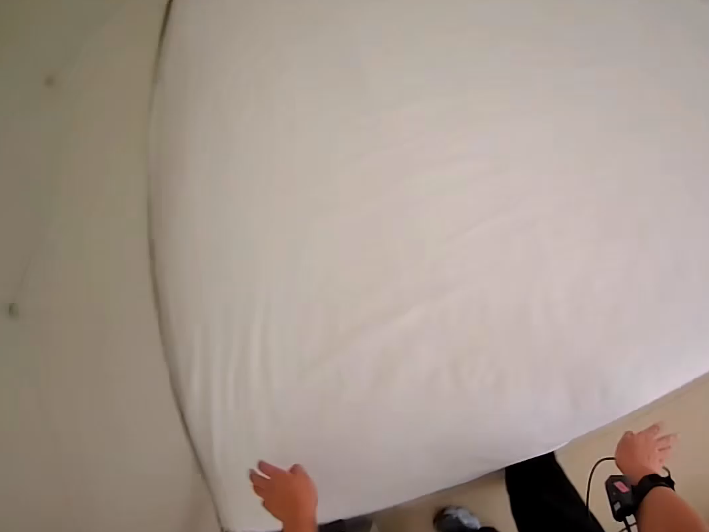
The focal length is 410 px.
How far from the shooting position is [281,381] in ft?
2.345

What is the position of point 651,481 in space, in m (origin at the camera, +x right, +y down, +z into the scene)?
(0.383, 0.278, 0.374)

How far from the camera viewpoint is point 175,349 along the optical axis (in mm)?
774

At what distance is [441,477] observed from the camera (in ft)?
2.085

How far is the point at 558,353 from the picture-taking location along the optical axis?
25.89 inches

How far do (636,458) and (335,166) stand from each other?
822mm

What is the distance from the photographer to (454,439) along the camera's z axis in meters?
0.651

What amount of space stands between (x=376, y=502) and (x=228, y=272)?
524mm

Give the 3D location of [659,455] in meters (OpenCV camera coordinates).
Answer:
(0.493, 0.304, 0.478)

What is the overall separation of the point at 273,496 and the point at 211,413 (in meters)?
0.240

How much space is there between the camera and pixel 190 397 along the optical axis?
0.740 m

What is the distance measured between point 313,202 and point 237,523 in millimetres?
683

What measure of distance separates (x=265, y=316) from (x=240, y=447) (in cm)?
25.5

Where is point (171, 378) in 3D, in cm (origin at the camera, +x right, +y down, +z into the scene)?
(-38.2, 21.6, 75.8)

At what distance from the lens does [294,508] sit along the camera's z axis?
20.25 inches

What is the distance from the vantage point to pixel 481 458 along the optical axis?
641 mm

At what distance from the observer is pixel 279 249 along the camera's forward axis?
808 millimetres

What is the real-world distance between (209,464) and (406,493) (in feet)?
1.257

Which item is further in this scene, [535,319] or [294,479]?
[535,319]
